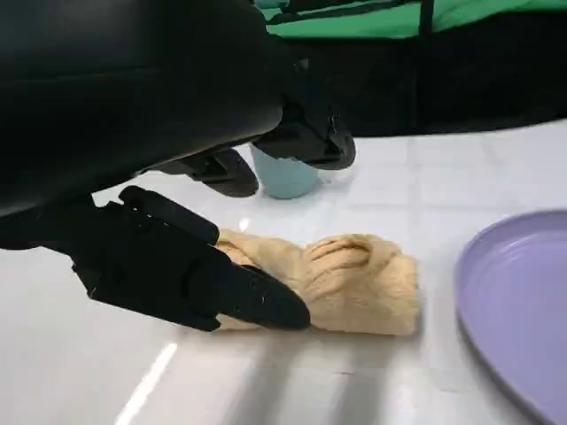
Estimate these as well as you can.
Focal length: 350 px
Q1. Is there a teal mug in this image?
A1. Yep

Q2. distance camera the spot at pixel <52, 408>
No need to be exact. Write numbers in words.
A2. Twenty-three centimetres

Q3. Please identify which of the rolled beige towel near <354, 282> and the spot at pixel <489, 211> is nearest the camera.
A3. The rolled beige towel near <354, 282>

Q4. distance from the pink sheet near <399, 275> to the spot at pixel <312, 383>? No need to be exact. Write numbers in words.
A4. Pink sheet not found

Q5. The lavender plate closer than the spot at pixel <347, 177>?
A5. Yep

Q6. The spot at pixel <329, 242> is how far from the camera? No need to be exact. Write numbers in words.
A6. Twenty-four centimetres

